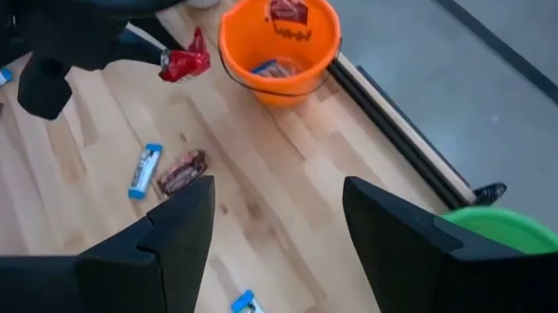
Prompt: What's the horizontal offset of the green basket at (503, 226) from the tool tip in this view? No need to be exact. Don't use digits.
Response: right by two hundred forty-six millimetres

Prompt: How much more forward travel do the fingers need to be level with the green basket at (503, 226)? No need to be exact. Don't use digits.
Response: one hundred seventy millimetres

